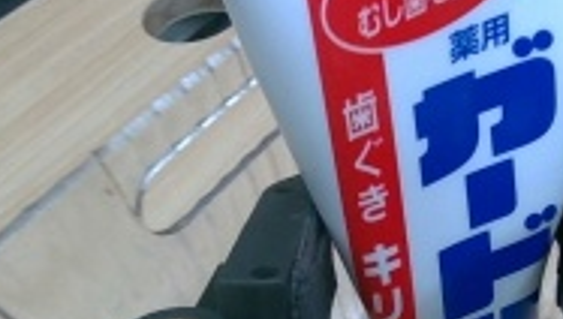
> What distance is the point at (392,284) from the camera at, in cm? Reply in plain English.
Along the camera's viewing axis, the point at (392,284) is 8.4 cm out.
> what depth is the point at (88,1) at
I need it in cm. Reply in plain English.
The camera is separated from the point at (88,1) by 35.8 cm.
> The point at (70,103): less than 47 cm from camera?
Yes
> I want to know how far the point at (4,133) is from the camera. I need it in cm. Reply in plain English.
The z-distance from the camera to the point at (4,133) is 29.8 cm.
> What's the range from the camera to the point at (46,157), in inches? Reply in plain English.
The point at (46,157) is at a depth of 11.2 in.
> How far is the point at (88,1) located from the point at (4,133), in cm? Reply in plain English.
The Euclidean distance from the point at (88,1) to the point at (4,133) measures 9.3 cm.
